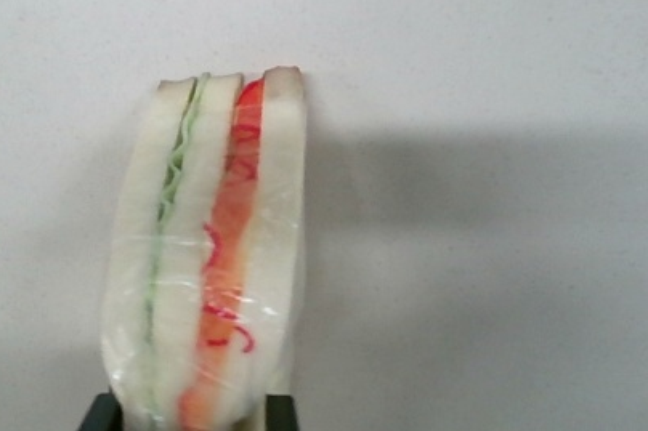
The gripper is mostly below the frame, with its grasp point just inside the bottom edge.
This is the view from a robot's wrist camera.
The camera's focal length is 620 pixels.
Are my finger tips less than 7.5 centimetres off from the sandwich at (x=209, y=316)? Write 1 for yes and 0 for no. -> 1
